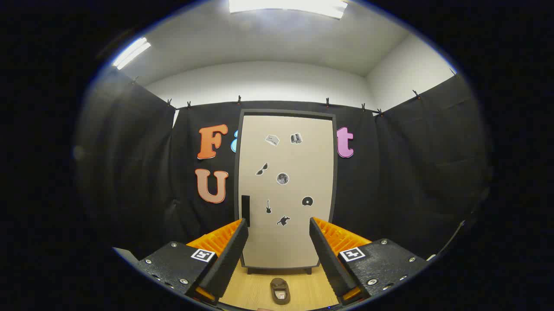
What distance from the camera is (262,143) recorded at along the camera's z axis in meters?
0.495

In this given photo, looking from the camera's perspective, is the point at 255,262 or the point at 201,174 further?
the point at 201,174

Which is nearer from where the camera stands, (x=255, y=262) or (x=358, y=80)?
(x=255, y=262)

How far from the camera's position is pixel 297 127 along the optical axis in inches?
20.07

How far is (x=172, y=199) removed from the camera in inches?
35.19

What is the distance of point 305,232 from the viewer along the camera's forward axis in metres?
0.474

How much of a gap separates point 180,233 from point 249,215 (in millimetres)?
954

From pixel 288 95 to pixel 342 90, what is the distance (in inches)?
30.70

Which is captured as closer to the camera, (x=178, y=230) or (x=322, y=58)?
(x=178, y=230)

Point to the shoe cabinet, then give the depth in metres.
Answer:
(285, 189), 0.485 metres

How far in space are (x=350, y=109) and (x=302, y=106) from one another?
1.559ft

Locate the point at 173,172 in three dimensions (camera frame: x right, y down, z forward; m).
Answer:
(-0.906, 0.111, 0.955)

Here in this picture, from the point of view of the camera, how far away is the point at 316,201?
0.484 m

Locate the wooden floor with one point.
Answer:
(302, 287)

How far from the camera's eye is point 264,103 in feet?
3.593

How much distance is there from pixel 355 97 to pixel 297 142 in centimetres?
174.6

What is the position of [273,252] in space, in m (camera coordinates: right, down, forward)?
(-0.027, 0.428, 0.465)

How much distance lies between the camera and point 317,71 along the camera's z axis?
1.623m

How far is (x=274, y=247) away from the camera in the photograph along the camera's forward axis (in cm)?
46.6
